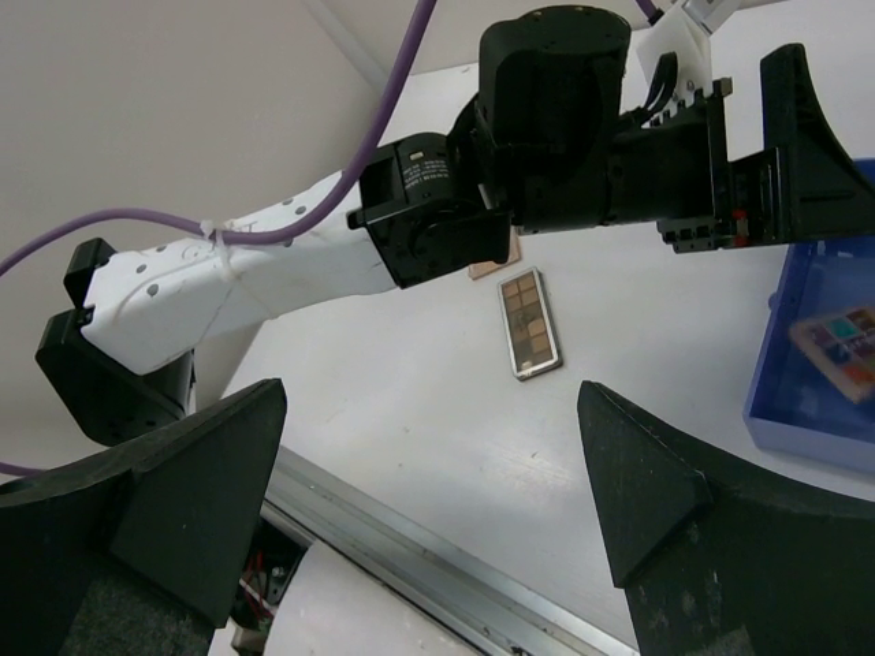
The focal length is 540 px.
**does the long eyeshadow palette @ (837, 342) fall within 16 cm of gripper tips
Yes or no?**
no

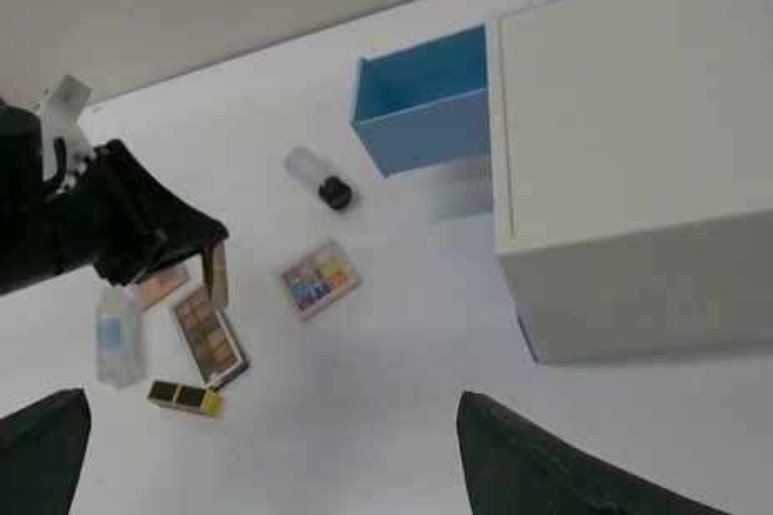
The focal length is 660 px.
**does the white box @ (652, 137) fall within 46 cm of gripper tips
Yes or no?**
yes

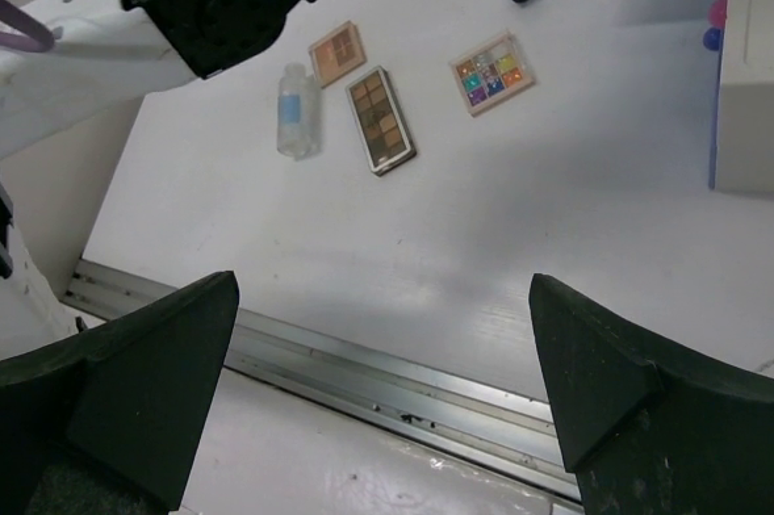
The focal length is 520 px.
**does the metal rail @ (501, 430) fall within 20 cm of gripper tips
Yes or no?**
no

